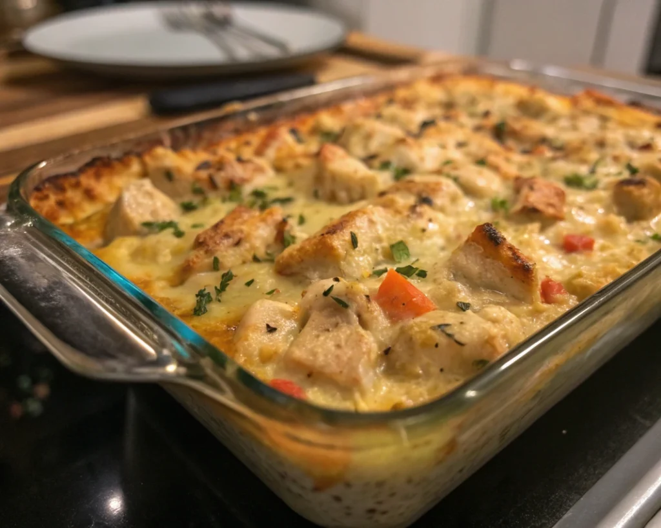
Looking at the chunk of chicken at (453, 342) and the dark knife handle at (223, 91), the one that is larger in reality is the dark knife handle.
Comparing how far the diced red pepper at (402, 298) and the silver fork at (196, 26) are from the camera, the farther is the silver fork.
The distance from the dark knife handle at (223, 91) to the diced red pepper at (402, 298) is 283 millimetres.
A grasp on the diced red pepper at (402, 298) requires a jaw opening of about 16 millimetres.
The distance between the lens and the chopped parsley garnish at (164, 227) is 473 millimetres.
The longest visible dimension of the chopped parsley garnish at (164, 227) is 21 millimetres.
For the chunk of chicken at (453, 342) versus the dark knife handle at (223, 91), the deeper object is the dark knife handle.
